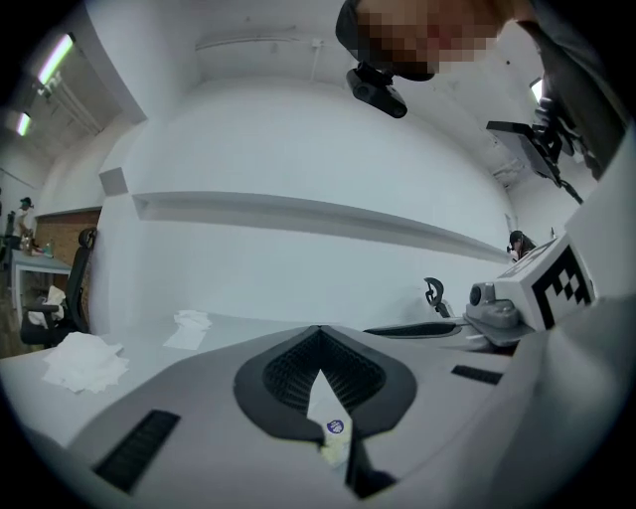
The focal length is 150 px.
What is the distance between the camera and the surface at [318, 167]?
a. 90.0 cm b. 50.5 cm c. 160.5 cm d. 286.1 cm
a. 90.0 cm
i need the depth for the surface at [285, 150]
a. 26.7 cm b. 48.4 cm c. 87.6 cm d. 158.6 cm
c. 87.6 cm
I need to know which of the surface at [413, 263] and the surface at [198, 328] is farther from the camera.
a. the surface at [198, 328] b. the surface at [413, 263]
b. the surface at [413, 263]
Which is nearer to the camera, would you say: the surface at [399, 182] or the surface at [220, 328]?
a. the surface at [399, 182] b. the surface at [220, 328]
b. the surface at [220, 328]
